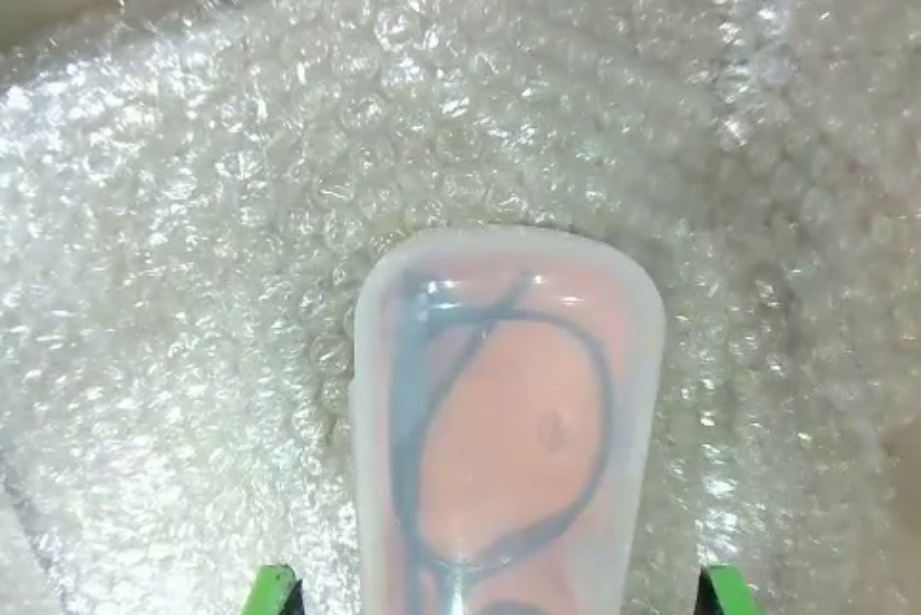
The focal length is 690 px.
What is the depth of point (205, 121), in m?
0.123
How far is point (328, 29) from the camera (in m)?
0.120
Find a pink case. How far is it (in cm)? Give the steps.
Position in the image: (500, 504)
Edges: (359, 517), (632, 535)
Apparent size = sqrt((632 - 359)**2 + (535 - 517)**2) = 274 px
Physical size ~ 6.1 cm
Depth = focal length * physical size / apparent size = 690 * 6.1 / 274 = 15.4 cm
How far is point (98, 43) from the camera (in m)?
0.110
